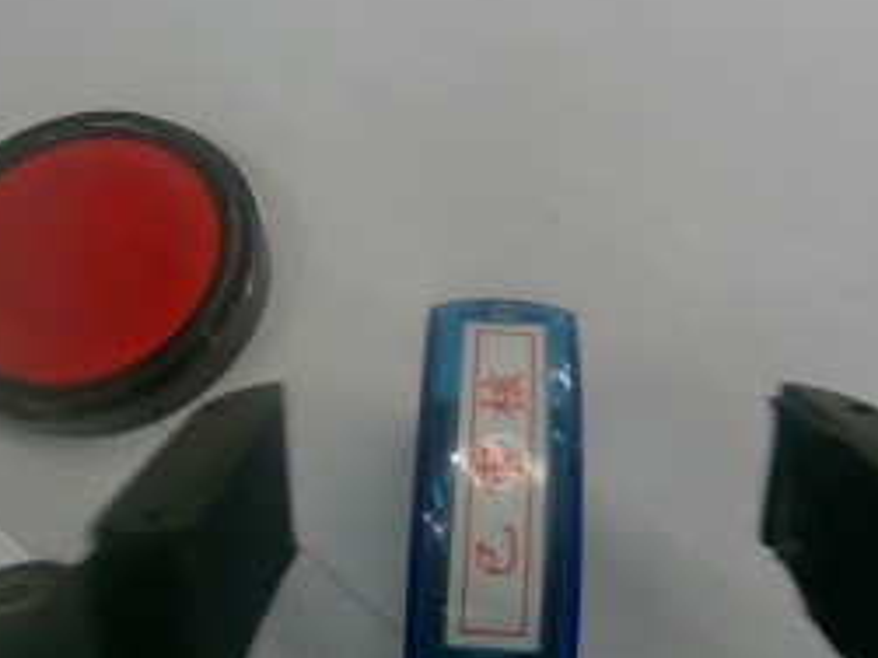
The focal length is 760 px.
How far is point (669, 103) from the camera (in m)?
0.175
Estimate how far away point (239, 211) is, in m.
0.151
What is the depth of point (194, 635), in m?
0.068
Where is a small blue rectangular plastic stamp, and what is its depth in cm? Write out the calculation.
Location: (494, 509)
Opposite edges: (412, 488), (580, 496)
Apparent size = √((580 - 412)² + (496 - 488)²) = 168 px
True size ≈ 1.9 cm
Depth = focal length · true size / apparent size = 760 · 1.9 / 168 = 8.6 cm
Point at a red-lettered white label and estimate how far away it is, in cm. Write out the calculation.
Location: (501, 456)
Opposite edges: (493, 645), (506, 327)
Apparent size = √((506 - 493)² + (645 - 327)²) = 318 px
True size ≈ 3.7 cm
Depth = focal length · true size / apparent size = 760 · 3.7 / 318 = 8.8 cm
